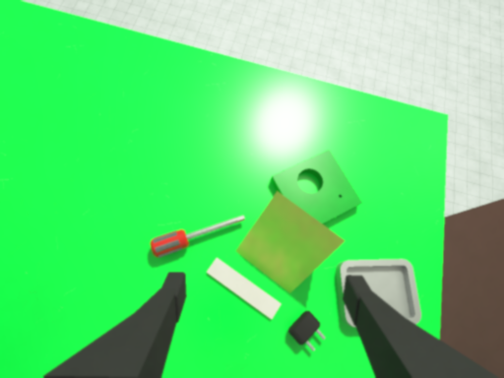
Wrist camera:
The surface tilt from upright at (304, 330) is 90°.
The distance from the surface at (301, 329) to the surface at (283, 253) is 3.7 inches.
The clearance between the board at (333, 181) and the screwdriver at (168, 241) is 2.4 inches.
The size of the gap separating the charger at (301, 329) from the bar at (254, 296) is 0.9 inches.
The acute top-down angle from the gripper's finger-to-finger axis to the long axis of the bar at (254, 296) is 33°.
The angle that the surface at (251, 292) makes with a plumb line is 90°.
